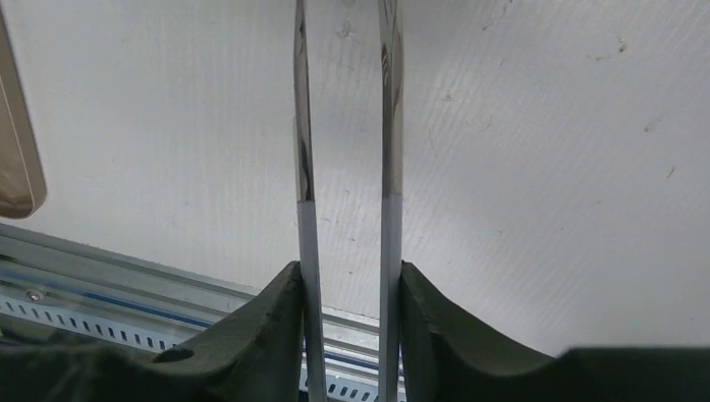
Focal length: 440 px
I'd like the distance from the camera to the spot at pixel <146, 140>. Reply in plain English.
The spot at pixel <146, 140> has a depth from the camera of 0.243 m.
closer to camera: the spot at pixel <467, 344> or the spot at pixel <260, 215>? Reply in plain English.
Out of the spot at pixel <467, 344> and the spot at pixel <260, 215>, closest to the camera is the spot at pixel <467, 344>.
So how far away from us is the spot at pixel <201, 289> in this picture? Reply in plain English.
In this image, the depth of the spot at pixel <201, 289> is roughly 0.321 m.
